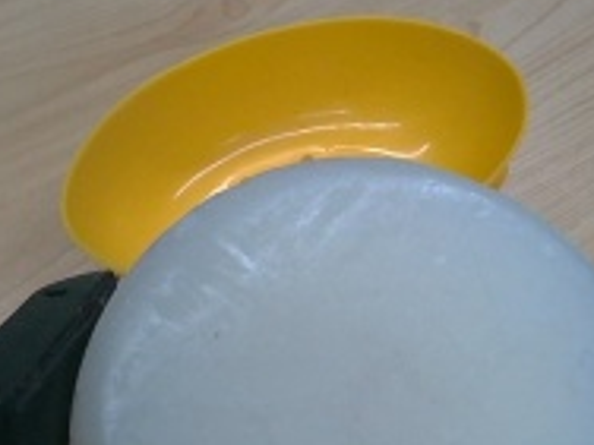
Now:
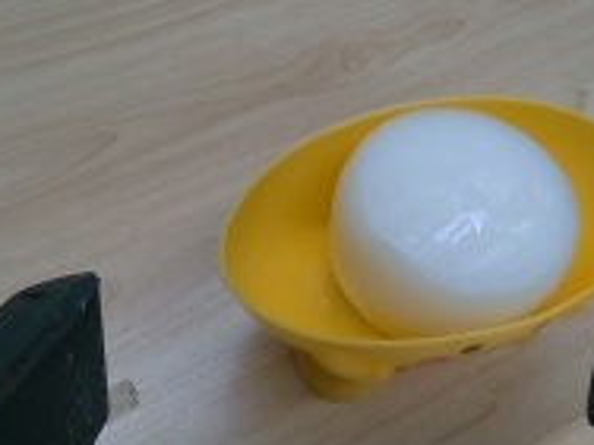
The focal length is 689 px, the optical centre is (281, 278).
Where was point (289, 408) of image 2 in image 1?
hidden
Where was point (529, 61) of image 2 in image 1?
out of view
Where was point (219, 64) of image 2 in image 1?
[93, 20]
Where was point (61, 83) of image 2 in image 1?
out of view
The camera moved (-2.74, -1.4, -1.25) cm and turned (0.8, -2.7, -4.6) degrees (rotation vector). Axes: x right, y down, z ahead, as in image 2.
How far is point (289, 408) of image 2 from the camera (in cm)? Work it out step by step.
Same point in image 1: hidden, so can't triangulate
Estimated depth ≈ 21.5 cm
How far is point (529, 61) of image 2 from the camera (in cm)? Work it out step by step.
Same point in image 1: out of view, so can't triangulate
Estimated depth ≈ 29.7 cm
